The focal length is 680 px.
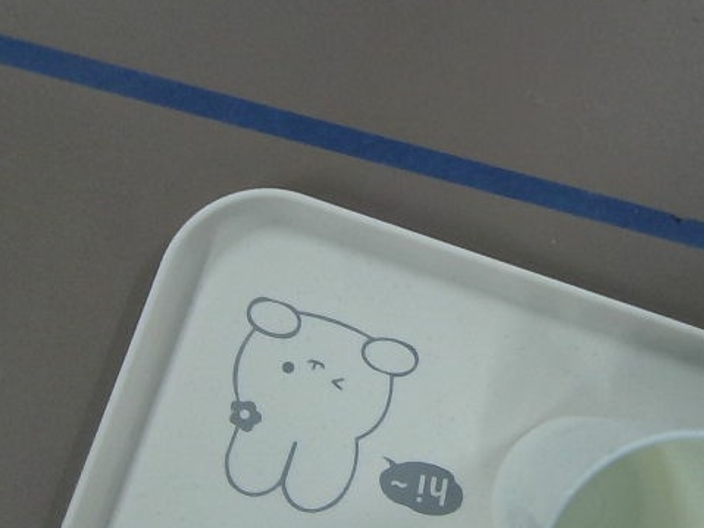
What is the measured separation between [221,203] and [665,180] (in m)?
0.155

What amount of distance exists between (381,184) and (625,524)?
14.1 centimetres

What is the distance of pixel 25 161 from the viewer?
0.777ft

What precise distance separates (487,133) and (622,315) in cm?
7.8

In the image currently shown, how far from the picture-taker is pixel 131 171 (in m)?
0.237

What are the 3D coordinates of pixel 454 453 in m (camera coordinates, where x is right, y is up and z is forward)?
(0.034, -0.063, 0.228)

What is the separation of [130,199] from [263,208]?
47 millimetres

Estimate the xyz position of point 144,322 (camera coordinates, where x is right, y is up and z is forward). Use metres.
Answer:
(-0.065, -0.019, 0.222)

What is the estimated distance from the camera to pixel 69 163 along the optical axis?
0.777ft

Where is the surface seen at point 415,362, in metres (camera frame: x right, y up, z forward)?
(0.021, -0.033, 0.230)

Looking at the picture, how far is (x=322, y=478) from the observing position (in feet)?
0.746

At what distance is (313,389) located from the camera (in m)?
0.229

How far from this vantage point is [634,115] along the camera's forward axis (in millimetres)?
240

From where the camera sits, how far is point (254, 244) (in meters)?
0.231

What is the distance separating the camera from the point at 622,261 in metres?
0.236

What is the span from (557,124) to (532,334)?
7.6 cm

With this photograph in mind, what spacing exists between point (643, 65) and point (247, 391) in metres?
0.181

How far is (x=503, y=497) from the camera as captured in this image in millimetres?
227
